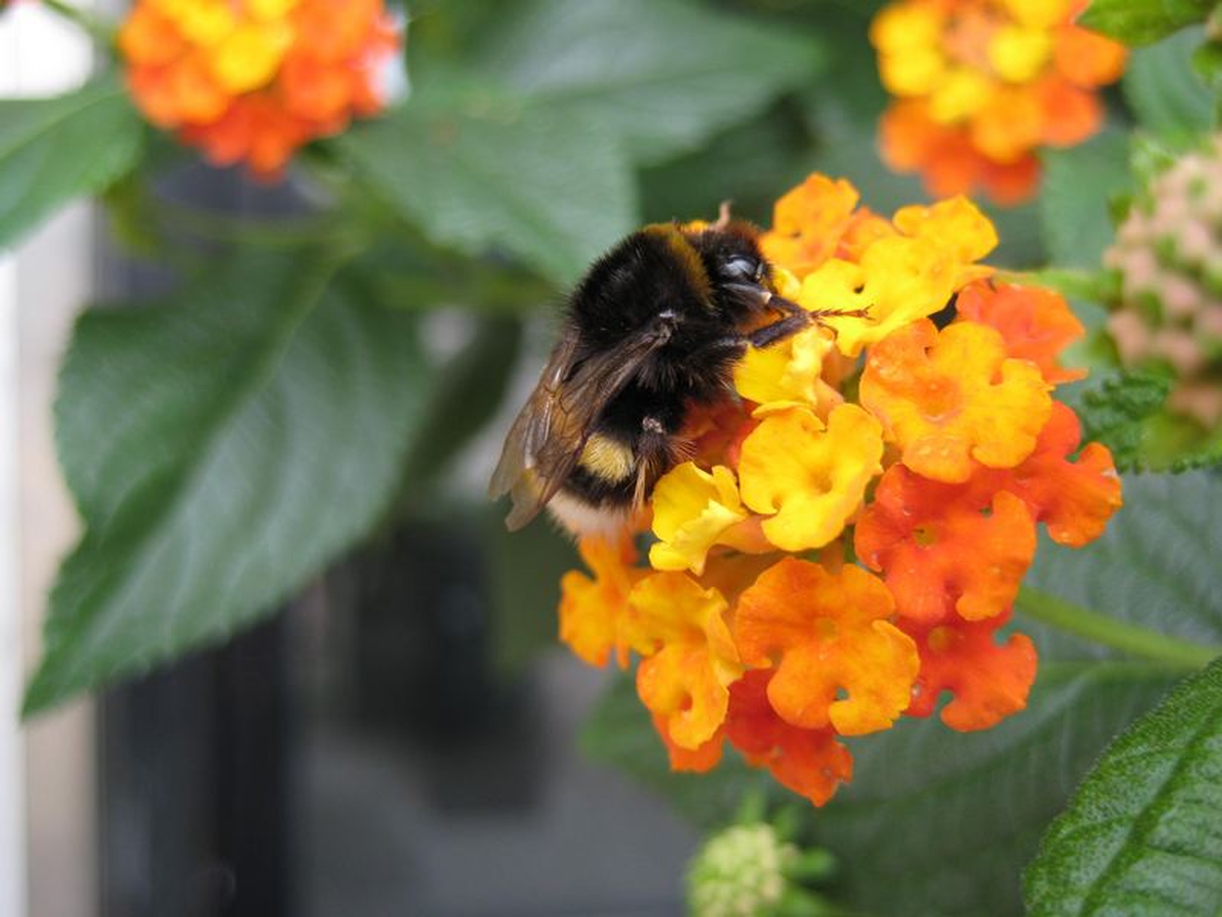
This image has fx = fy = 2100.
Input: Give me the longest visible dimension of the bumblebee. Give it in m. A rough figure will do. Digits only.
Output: 0.02
